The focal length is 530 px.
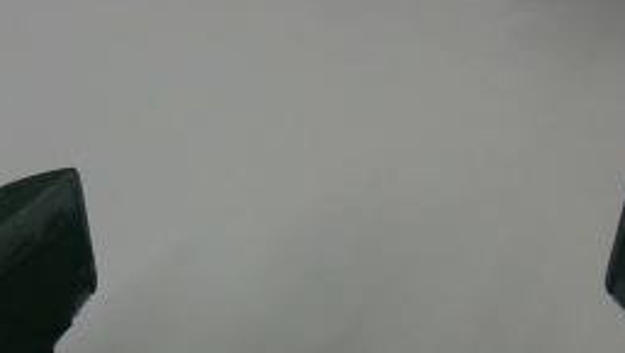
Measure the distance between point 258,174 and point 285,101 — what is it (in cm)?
4.5

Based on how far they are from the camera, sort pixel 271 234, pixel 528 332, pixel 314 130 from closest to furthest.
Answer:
pixel 528 332 < pixel 271 234 < pixel 314 130

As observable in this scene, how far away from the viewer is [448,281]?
0.151 metres

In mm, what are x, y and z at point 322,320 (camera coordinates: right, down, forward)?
(3, 39, 141)

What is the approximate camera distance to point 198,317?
141 mm

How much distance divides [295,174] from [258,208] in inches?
0.79

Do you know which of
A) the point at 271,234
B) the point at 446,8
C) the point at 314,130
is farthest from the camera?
the point at 446,8

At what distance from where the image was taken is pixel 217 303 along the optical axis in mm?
145

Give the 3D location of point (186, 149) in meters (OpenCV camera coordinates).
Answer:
(-0.046, -0.010, 0.194)

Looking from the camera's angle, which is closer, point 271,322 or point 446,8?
point 271,322

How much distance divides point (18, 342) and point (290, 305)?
85mm

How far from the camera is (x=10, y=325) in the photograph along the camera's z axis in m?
0.066

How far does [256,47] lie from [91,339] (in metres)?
0.156

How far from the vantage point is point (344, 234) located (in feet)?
0.538

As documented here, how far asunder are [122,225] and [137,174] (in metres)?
0.024

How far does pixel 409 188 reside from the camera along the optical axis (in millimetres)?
180

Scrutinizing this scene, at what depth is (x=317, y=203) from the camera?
0.572 feet

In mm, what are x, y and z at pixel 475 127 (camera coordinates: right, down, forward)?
(63, -19, 206)

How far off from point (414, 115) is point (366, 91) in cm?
2.5

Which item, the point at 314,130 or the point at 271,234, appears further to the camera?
the point at 314,130

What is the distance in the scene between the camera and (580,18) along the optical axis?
274 mm

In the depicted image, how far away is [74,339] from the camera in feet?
0.446

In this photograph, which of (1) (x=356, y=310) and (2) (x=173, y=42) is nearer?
(1) (x=356, y=310)
